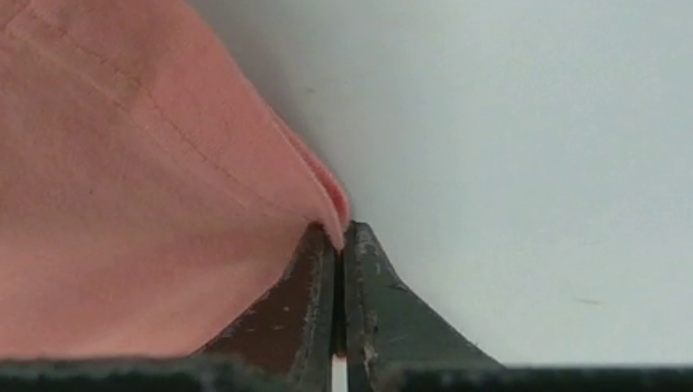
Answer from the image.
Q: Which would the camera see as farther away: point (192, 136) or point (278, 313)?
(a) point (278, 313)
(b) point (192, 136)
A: (b)
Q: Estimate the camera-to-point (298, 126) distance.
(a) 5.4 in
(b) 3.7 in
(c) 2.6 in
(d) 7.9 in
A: (a)
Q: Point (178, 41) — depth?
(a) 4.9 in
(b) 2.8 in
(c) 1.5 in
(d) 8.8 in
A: (a)
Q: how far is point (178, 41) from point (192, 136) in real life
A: 0.7 in.
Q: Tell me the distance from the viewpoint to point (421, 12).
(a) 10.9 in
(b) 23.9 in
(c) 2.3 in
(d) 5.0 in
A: (d)
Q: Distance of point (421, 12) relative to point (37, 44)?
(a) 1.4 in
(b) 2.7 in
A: (b)
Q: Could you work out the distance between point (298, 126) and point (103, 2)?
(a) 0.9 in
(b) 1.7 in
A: (b)
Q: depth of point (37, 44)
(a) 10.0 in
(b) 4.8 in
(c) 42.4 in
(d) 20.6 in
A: (b)
